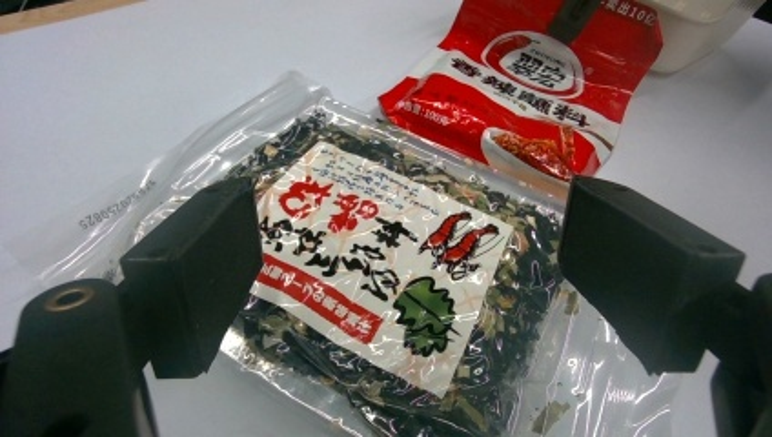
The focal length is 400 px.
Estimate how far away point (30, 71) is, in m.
0.268
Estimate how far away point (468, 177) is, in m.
0.229
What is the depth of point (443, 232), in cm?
19.9
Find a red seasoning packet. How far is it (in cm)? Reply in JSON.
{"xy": [512, 95], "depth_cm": 29.3}
